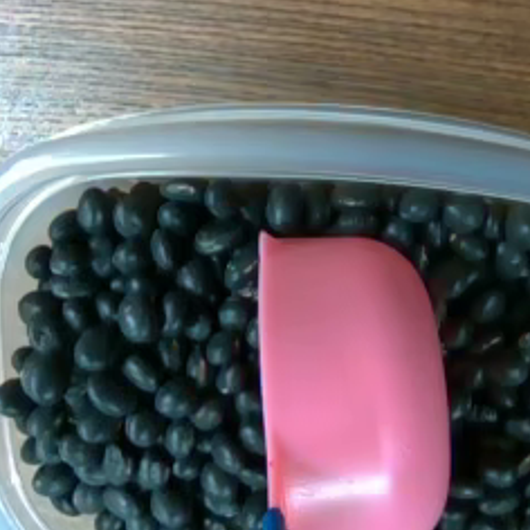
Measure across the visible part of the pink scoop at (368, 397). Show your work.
Actual size ~ 3.4 cm
Edges: (263, 405), (444, 392)
Apparent size = sqrt((444 - 263)**2 + (405 - 392)**2) = 181 px
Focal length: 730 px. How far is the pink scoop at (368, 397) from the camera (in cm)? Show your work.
Distance = focal length * actual size / apparent size = 730 * 3.4 / 181 = 13.7 cm
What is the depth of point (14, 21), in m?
0.21
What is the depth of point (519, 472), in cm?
16.9
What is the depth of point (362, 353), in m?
0.14
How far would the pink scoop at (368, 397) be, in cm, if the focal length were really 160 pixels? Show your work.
Distance = focal length * actual size / apparent size = 160 * 3.4 / 181 = 3.0 cm
